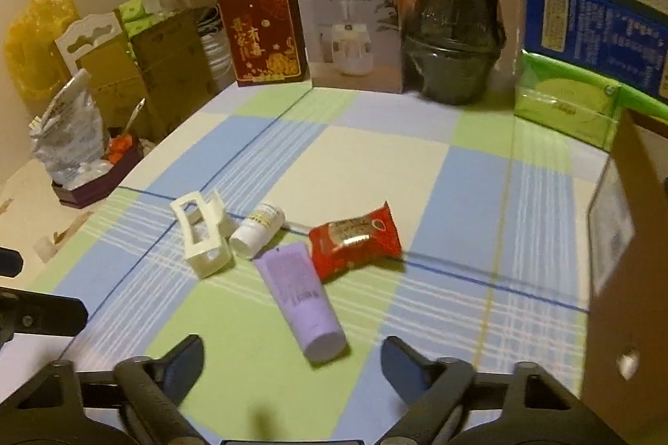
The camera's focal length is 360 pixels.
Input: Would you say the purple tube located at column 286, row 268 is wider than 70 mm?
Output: nope
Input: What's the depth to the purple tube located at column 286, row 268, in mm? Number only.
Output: 257
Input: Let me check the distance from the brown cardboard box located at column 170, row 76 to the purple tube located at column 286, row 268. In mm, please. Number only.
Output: 1050
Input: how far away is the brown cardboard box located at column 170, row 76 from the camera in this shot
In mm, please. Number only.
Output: 1030
